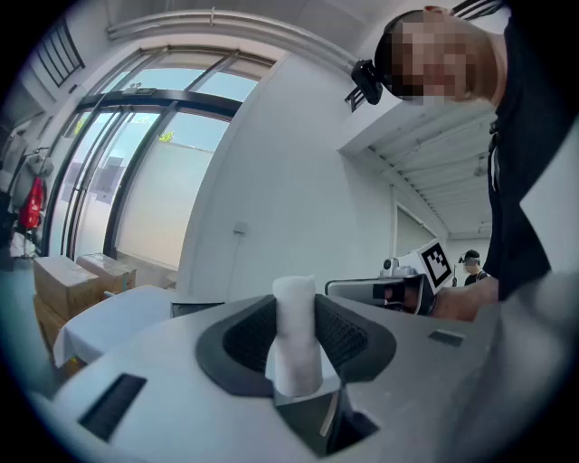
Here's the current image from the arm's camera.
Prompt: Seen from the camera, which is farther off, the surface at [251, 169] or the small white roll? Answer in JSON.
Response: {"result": "surface at [251, 169]"}

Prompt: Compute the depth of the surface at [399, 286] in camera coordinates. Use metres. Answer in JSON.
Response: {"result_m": 0.140}

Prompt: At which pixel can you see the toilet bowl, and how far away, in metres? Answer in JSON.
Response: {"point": null, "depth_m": null}

